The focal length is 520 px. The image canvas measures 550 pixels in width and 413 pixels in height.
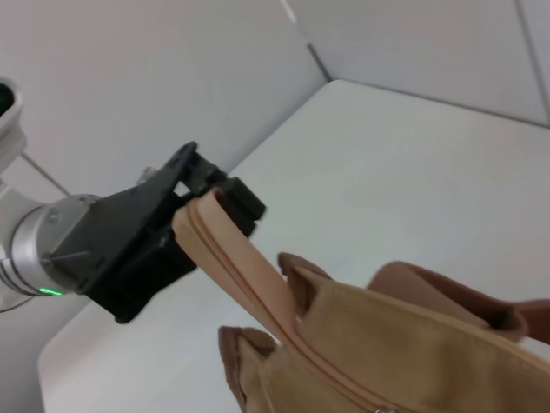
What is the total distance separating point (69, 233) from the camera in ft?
1.103

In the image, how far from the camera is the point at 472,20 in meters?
0.488

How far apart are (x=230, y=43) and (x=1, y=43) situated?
0.298m

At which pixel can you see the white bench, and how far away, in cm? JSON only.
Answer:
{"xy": [404, 171], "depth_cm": 58.6}

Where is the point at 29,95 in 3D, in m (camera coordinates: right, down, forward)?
(-0.309, -0.141, 0.675)

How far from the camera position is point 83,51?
0.689m

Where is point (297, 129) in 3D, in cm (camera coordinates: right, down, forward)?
(3.4, -11.5, 78.3)

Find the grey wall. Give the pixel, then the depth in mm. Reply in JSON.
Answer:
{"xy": [127, 77], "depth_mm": 724}

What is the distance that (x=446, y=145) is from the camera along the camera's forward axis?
22.75 inches

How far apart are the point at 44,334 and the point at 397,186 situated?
565 millimetres

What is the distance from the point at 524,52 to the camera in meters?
0.467

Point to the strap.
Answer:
(231, 259)

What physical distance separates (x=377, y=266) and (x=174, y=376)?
0.250 m

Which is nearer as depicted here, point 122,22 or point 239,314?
point 239,314

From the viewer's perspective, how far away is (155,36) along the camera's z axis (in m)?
0.725

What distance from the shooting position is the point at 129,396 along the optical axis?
1.935 feet

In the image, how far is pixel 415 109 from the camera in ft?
2.138

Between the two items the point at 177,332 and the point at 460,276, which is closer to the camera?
the point at 460,276

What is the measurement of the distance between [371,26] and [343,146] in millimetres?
149
